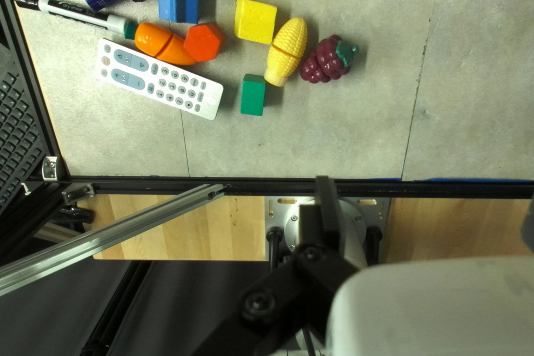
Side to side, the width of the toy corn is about thirty-five millimetres.
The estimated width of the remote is forty-six millimetres.
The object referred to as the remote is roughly one hundred forty-nine millimetres long.
